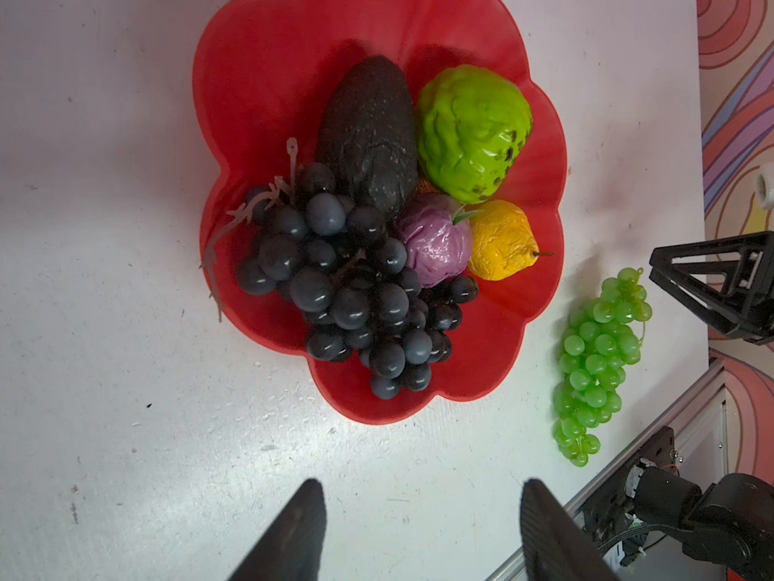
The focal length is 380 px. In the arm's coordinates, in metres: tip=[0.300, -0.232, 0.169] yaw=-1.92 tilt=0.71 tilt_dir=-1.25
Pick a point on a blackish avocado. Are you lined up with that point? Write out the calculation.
Blackish avocado: at (368, 151)
Going straight down, the gripper lands at: (268, 371)
Offset right in the picture ≈ 0.038 m
Offset up in the picture ≈ 0.113 m
Picture right, in the arm's axes = (cos(yaw), sin(yaw)) = (cos(-1.92), sin(-1.92)) = (-0.342, -0.940)
Picture up, in the arm's axes = (-sin(yaw), cos(yaw)) = (0.940, -0.342)
Move = offset right × picture right + offset up × picture up = 0.038 × (-0.342, -0.940) + 0.113 × (0.940, -0.342) = (0.093, -0.074) m
Target = tip + move = (0.300, -0.232) + (0.093, -0.074) = (0.393, -0.306) m
Distance to move = √(0.093² + (-0.074)²) = 0.119 m
Lined up (within 0.02 m)? 0.119 ≥ 0.02, so no
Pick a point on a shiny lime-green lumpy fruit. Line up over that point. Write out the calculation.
Shiny lime-green lumpy fruit: at (476, 121)
Going straight down, the gripper lands at: (268, 371)
Offset right in the picture ≈ 0.100 m
Offset up in the picture ≈ 0.135 m
Picture right, in the arm's axes = (cos(yaw), sin(yaw)) = (cos(-1.92), sin(-1.92)) = (-0.342, -0.940)
Picture up, in the arm's axes = (-sin(yaw), cos(yaw)) = (0.940, -0.342)
Move = offset right × picture right + offset up × picture up = 0.100 × (-0.342, -0.940) + 0.135 × (0.940, -0.342) = (0.093, -0.140) m
Target = tip + move = (0.300, -0.232) + (0.093, -0.140) = (0.393, -0.372) m
Distance to move = √(0.093² + (-0.140)²) = 0.168 m
Lined up already (within 0.02 m)? 0.168 ≥ 0.02, so no
